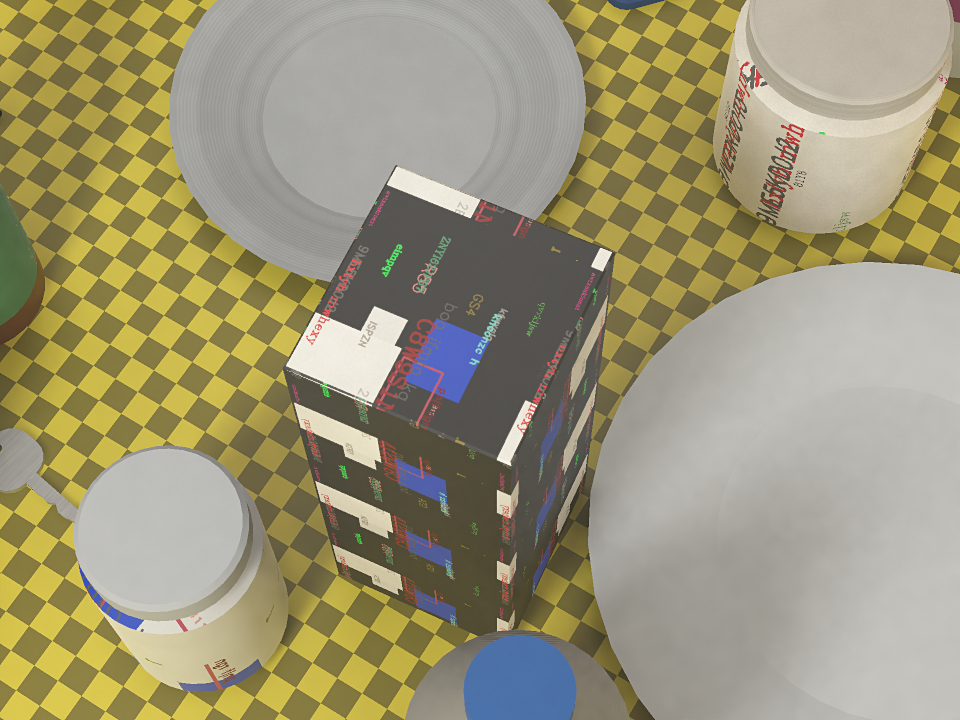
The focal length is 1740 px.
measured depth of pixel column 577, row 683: 49.9 cm
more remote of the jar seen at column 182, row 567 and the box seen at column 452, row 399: the jar
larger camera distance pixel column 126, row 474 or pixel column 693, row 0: pixel column 693, row 0
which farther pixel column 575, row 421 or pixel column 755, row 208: pixel column 755, row 208
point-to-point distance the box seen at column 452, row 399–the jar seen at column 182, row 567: 13.4 cm
